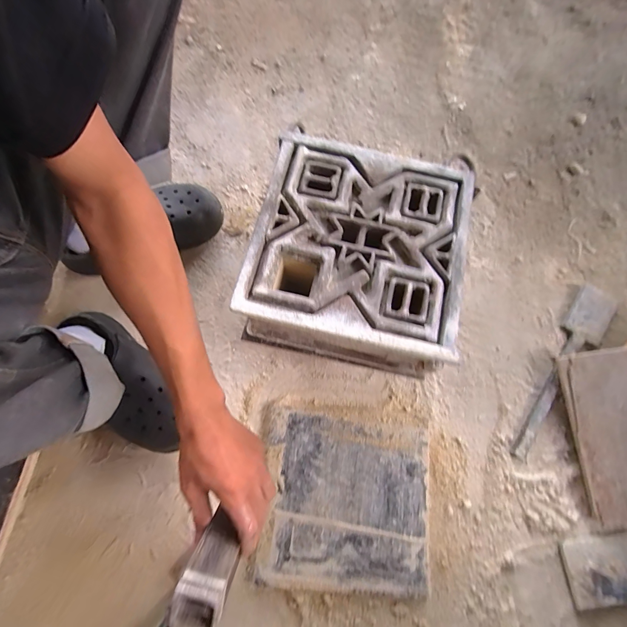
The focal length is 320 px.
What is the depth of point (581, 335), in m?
0.535
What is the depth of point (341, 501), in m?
0.488
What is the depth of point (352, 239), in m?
0.336
